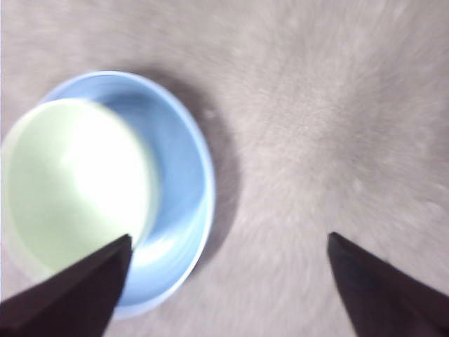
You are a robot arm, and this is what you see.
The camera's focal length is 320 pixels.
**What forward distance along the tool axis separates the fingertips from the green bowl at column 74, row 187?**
Approximately 15.1 centimeters

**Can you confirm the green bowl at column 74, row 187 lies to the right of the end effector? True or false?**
False

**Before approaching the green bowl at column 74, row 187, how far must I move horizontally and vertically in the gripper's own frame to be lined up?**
13.8 centimeters to the left, then 4.6 centimeters down

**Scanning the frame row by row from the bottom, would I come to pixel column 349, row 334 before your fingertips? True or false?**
True

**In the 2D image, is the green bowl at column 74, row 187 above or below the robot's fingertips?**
Above

